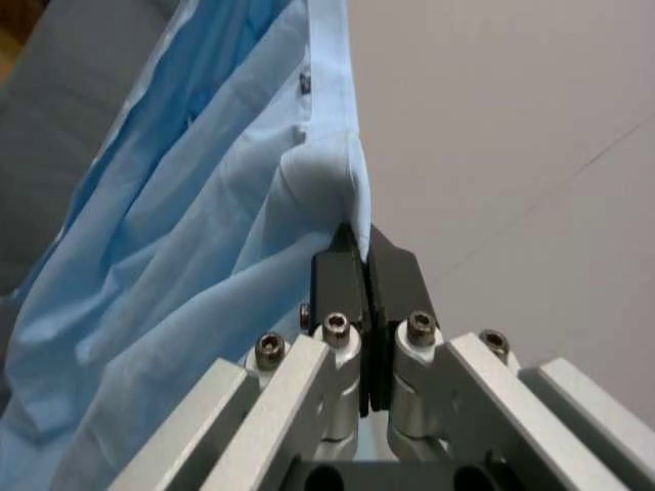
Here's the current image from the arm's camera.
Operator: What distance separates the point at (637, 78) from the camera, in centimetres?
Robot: 52.9 cm
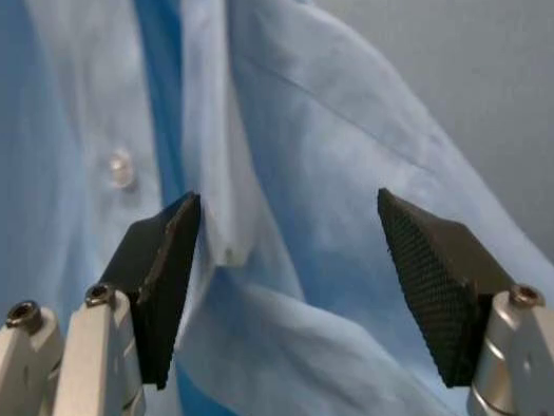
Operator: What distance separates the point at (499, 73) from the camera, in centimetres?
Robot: 44.9 cm
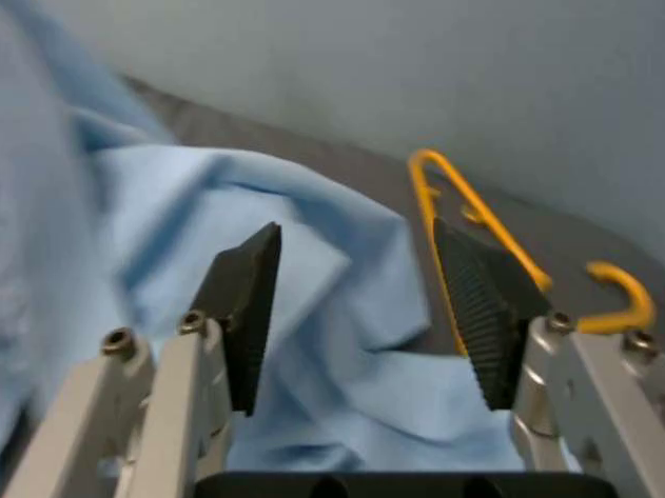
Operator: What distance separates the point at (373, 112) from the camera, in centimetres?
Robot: 52.6 cm
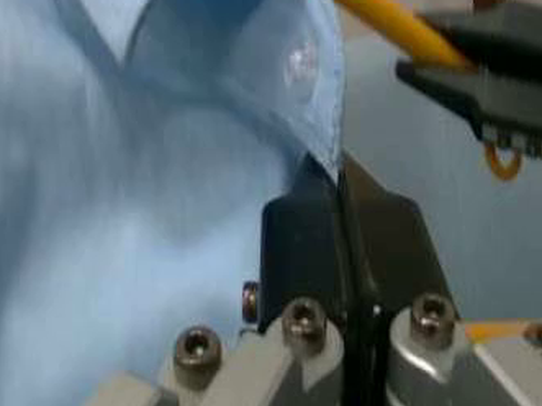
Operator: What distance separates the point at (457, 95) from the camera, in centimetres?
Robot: 20.2 cm
